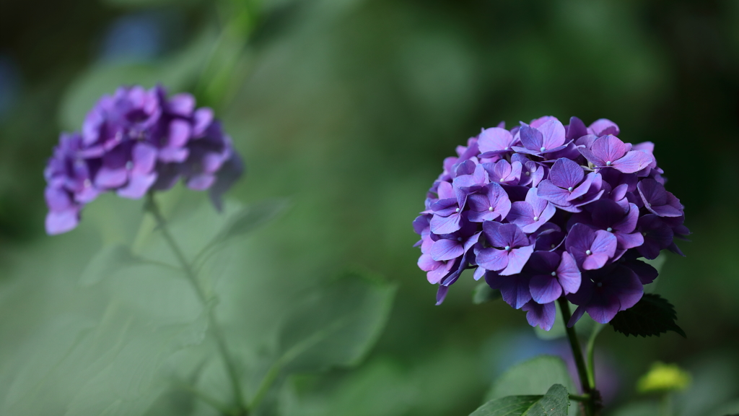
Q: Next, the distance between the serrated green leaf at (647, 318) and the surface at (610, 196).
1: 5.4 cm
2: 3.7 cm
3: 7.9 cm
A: 3
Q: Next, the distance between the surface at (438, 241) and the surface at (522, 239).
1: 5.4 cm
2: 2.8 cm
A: 1
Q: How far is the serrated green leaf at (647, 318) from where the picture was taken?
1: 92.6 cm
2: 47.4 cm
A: 2
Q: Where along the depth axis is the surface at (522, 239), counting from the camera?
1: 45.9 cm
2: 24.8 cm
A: 1
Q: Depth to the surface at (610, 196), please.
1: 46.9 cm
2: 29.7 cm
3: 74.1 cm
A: 1
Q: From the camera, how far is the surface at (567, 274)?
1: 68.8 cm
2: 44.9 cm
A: 2
